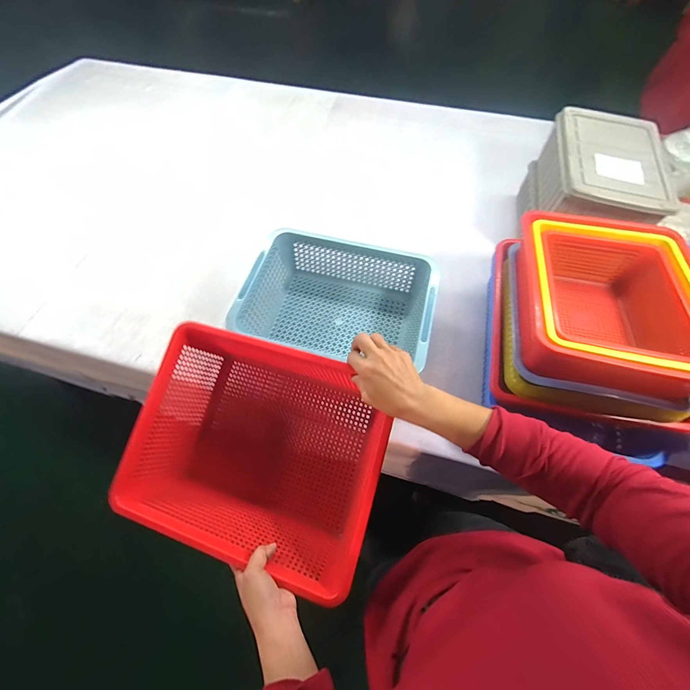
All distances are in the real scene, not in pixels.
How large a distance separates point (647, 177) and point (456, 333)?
1.626 ft

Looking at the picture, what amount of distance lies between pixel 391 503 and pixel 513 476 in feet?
2.713

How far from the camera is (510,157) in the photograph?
97.9cm

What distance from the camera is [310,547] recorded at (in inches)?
18.74

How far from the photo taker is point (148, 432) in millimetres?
507

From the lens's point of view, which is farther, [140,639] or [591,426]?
[140,639]

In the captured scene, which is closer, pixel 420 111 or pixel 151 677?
pixel 420 111

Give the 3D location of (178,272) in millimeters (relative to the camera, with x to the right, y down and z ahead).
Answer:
(-486, -213, 897)

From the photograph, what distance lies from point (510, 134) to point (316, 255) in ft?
2.743

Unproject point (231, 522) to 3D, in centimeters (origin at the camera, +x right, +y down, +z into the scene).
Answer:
(-18.0, 28.3, 48.8)

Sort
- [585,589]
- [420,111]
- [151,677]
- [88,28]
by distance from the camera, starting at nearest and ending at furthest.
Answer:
1. [585,589]
2. [420,111]
3. [151,677]
4. [88,28]

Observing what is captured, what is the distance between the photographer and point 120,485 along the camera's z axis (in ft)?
1.526

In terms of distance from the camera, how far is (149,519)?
1.484ft

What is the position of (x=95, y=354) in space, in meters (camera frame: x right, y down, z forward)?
(-0.589, 0.023, 0.723)

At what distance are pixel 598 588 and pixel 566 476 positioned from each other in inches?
5.02

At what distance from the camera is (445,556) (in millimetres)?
394

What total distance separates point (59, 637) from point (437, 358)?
1.800 meters

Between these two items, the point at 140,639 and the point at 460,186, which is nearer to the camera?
the point at 460,186

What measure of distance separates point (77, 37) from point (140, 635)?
3074 millimetres

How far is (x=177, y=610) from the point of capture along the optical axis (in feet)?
5.018

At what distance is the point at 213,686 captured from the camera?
1.388 metres

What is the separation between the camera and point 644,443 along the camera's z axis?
1.916 feet

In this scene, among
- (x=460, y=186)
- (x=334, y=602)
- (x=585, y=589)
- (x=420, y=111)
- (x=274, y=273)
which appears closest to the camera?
(x=585, y=589)
